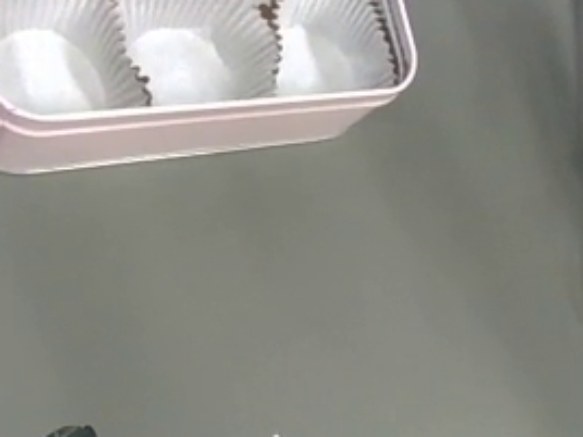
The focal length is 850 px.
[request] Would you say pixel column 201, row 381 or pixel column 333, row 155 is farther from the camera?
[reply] pixel column 333, row 155
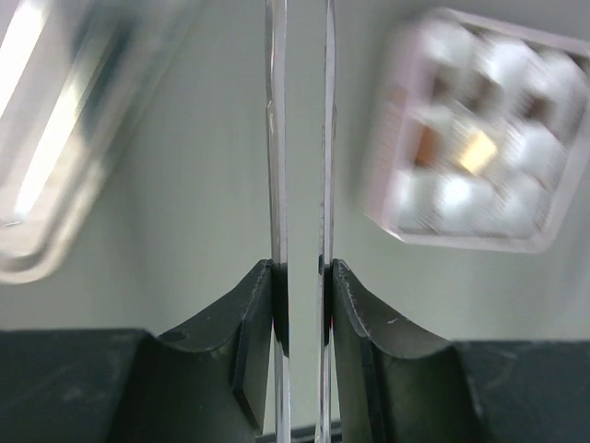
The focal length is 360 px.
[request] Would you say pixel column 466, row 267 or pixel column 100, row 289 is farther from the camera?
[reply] pixel column 466, row 267
